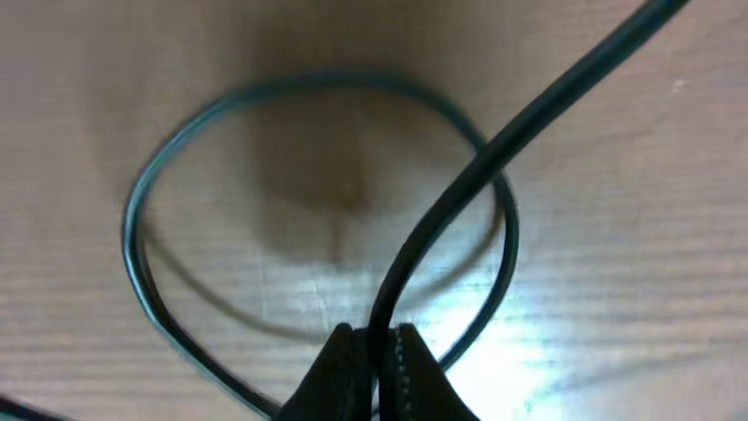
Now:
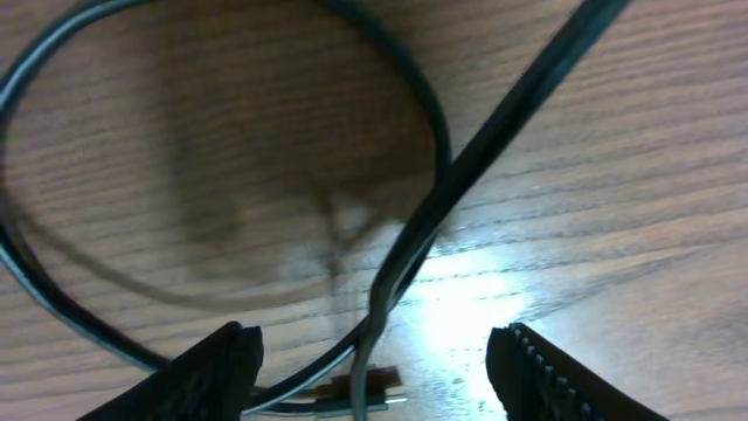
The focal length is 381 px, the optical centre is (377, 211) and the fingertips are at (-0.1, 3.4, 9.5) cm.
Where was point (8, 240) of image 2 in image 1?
[136, 257]
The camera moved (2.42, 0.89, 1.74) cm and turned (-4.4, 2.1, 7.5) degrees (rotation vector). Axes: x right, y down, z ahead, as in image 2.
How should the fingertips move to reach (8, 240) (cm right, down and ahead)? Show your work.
Same point in image 1: (136, 257)
Lens distortion: small
Without the rotation = (136, 257) rotated by (4.4, -2.1, -7.5) degrees = (125, 261)
Shift in x = 125 - 8 = 117 px
Pixels from centre = 125 - 377 = -252 px
Depth = (focal length · move right - pixels from centre · move ahead) / shift = (381 · 2.42 - (-252) · 1.74) / 117 = (922.02 - (-438.48)) / 117 = 1360.5 / 117 = 11.6 cm
Right of the camera ≈ -11.4 cm
Down from the camera ≈ 0.9 cm
From the fingertips = (right, down, depth) - fingertips = (-11.4, 0.9, 11.6) - (-0.1, 3.4, 9.5) = (-11.3, -2.5, 2.1) cm
Is that point where the fingertips would close? no
